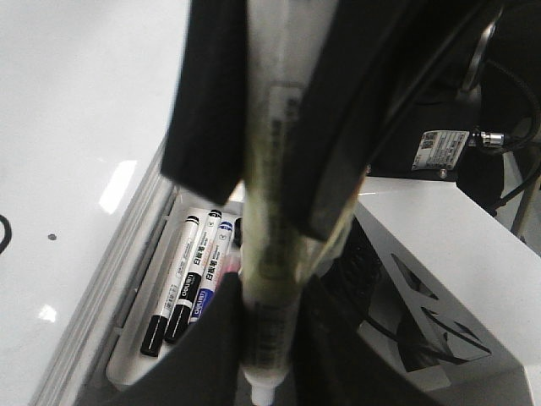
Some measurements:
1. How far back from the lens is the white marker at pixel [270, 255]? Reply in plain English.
Seen from the camera, the white marker at pixel [270, 255] lies at a depth of 3.4 inches.
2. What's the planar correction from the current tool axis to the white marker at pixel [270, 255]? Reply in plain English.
Relative to where the gripper currently aims, the white marker at pixel [270, 255] lies 0.0 inches to the right and 1.1 inches up.
